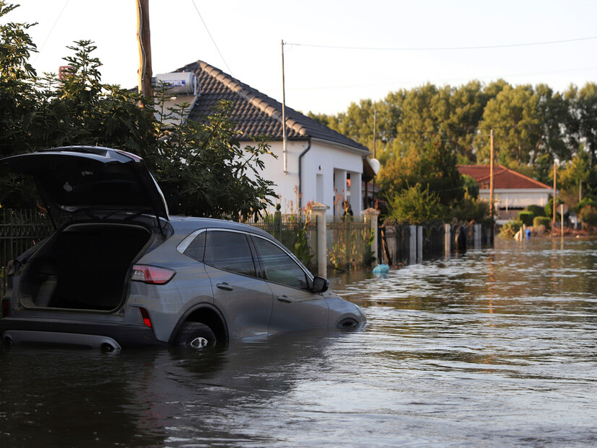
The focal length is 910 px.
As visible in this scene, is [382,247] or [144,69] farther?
[382,247]

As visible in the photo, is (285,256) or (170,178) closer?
(285,256)

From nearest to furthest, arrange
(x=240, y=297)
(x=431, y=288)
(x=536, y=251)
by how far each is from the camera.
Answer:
(x=240, y=297) < (x=431, y=288) < (x=536, y=251)

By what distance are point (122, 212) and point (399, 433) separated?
4.11m

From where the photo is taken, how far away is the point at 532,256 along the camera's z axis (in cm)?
3824

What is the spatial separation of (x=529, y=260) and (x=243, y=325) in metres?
27.1

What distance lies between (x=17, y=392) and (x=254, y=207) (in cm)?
751

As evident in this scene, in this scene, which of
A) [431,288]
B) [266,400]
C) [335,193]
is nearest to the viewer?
[266,400]

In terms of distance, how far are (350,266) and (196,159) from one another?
13.7m

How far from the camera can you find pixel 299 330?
10.3 m

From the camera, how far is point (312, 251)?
78.1 feet

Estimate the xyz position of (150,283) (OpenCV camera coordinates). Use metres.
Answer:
(-1.36, 0.55, 8.34)

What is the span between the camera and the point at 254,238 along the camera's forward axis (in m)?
9.94

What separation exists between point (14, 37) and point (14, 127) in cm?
156

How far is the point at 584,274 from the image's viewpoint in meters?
25.9

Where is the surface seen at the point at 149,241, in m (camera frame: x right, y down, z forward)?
(-1.42, 0.17, 8.63)

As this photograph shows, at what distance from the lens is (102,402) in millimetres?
6959

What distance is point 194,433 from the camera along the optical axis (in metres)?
5.97

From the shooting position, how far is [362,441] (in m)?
5.78

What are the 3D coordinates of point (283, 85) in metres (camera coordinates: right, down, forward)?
(-0.55, -5.01, 32.94)

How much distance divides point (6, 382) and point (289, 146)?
24525 millimetres

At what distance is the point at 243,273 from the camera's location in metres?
9.49

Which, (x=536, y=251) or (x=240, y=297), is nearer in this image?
(x=240, y=297)
